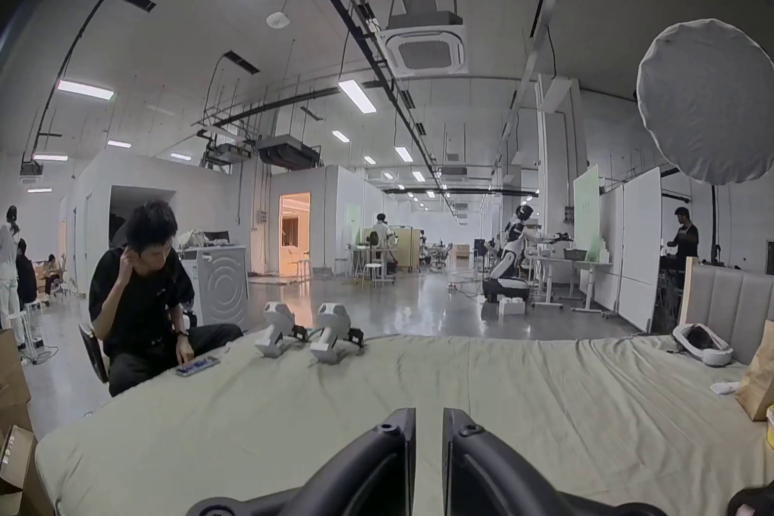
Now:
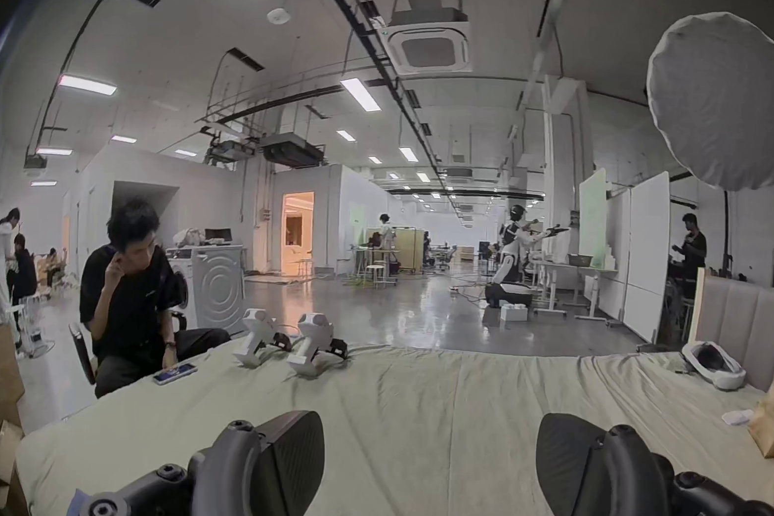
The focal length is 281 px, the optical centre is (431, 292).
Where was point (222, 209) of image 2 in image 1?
[219, 212]
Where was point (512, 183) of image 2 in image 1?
[506, 180]
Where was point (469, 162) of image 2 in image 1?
[464, 161]
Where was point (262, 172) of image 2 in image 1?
[258, 174]
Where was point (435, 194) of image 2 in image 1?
[430, 193]
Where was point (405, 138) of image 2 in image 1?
[399, 138]
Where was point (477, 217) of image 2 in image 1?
[471, 215]
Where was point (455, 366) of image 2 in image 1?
[465, 350]
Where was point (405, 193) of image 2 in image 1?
[400, 192]
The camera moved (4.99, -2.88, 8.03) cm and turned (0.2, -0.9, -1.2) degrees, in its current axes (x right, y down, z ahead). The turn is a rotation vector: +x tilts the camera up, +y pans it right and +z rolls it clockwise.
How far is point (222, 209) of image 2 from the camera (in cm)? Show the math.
Match in image 1: (219, 212)
Lens distortion: too large to triangulate
Depth by eye ≈ 556.5 cm
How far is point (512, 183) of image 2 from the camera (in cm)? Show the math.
Match in image 1: (506, 180)
Lens distortion: too large to triangulate
Depth by eye ≈ 679.6 cm
